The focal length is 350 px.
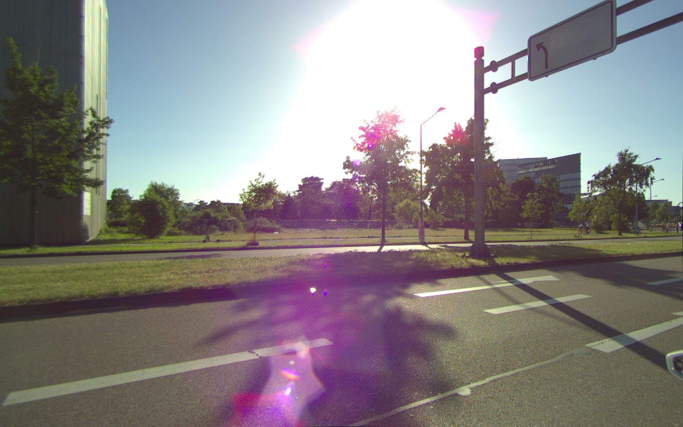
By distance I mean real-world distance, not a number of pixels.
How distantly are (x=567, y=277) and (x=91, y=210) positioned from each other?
32.4m

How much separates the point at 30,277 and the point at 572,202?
48.7 metres

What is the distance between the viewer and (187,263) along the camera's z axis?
29.3ft

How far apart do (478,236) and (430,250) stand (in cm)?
185

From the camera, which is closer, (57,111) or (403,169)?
(57,111)

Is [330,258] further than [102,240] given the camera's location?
No

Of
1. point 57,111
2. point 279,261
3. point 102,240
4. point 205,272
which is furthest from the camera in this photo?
point 102,240

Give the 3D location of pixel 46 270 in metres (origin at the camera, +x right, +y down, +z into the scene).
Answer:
(-6.58, 1.15, 7.75)

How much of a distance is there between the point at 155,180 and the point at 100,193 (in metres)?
46.8

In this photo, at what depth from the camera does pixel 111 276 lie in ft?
23.6

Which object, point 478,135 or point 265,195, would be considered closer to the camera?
point 478,135

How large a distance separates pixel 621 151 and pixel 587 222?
16.0m

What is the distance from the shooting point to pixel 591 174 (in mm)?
46571

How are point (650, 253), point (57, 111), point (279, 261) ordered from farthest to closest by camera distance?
1. point (57, 111)
2. point (650, 253)
3. point (279, 261)

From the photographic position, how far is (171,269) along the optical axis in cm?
787

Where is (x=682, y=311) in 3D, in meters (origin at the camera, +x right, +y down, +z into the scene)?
(5.60, 1.52, 5.80)

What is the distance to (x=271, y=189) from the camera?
22.3 m

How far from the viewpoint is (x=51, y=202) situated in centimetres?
2258

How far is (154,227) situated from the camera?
1151 inches

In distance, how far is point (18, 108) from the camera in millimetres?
15842

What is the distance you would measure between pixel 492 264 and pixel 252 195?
15.9m

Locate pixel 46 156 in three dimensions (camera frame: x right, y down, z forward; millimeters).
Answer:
(-14998, -2911, 17641)

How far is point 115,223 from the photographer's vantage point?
38.2m
